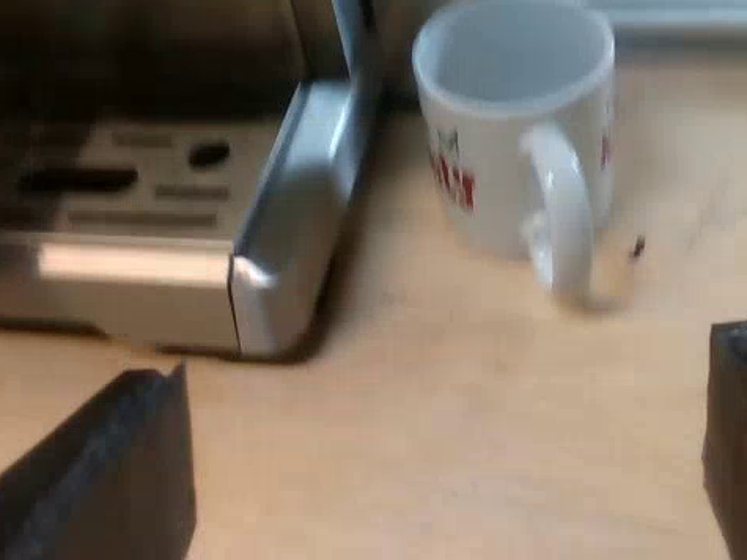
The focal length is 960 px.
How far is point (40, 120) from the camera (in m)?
0.452
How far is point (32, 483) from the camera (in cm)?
8.1
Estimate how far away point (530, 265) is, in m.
0.422
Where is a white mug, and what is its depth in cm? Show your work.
Position in the image: (513, 68)
Edge pixels: (430, 145), (610, 145)
Span in pixels = 610 - 430 = 180 px
Actual span: about 7.5 cm
Depth = focal length * actual span / span in pixels = 960 * 7.5 / 180 = 40.0 cm
